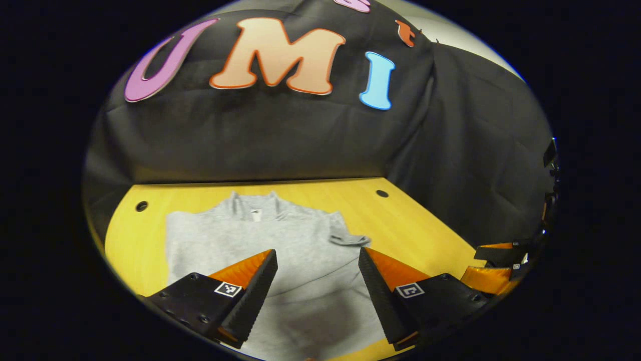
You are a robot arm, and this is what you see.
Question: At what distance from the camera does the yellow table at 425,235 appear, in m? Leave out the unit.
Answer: 0.402

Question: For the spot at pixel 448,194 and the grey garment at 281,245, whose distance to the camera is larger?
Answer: spot at pixel 448,194

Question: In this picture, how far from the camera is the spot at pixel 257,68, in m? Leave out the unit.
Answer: 0.282

